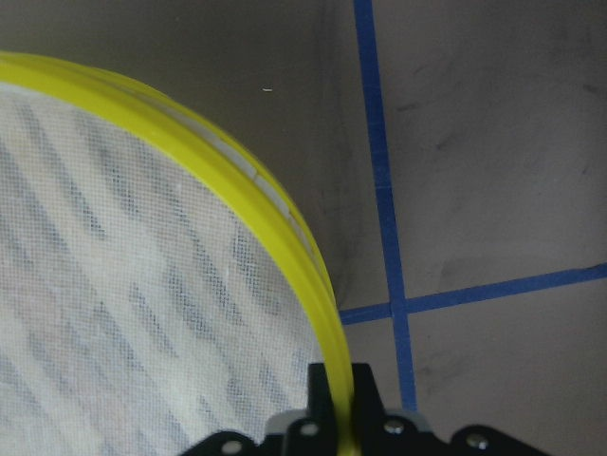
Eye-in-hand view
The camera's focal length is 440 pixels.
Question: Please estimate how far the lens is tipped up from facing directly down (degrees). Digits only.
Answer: 13

